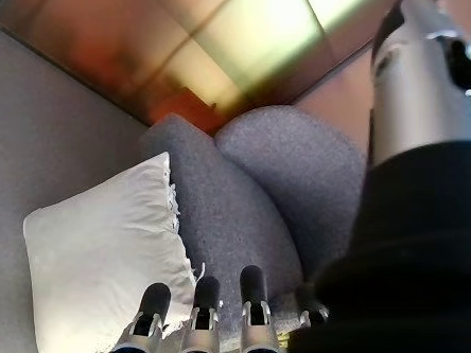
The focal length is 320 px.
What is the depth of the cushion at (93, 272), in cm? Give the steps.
Real size ≈ 34.3 cm
Opposite edges: (32, 285), (184, 253)
Size in pixels = √((184 − 32)² + (285 − 253)²) = 155 px
Distance = focal length × real size / size in pixels = 320 × 34.3 / 155 = 70.8 cm
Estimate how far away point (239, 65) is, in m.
1.48
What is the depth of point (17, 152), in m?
0.92
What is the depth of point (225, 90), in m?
1.57
